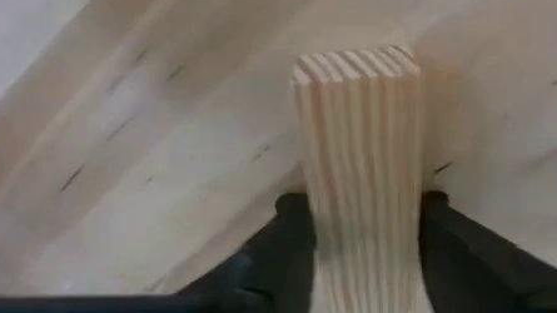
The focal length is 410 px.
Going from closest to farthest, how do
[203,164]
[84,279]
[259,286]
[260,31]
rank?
[259,286], [260,31], [203,164], [84,279]

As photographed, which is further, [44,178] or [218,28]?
[44,178]

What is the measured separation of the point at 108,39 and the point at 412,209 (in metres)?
0.08

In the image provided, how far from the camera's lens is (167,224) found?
0.422 ft

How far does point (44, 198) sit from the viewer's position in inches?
5.06

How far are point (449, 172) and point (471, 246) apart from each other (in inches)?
1.30

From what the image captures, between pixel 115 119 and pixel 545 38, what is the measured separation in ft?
0.33

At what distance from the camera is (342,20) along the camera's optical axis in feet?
0.27

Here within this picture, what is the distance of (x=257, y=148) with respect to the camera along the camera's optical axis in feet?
0.35

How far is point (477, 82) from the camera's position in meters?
0.09

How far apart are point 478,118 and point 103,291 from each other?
140 mm

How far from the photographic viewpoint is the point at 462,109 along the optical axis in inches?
3.53

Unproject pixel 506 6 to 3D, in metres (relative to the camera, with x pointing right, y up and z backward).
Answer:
(0.045, 0.030, -0.074)

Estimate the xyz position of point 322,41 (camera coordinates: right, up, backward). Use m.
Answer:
(0.009, 0.024, -0.085)

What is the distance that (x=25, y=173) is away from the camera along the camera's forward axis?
0.12 metres

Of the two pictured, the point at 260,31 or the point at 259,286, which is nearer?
the point at 259,286

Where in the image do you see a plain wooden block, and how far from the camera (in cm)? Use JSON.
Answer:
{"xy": [359, 163], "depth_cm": 8.2}

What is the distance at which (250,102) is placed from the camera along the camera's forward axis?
0.318 ft
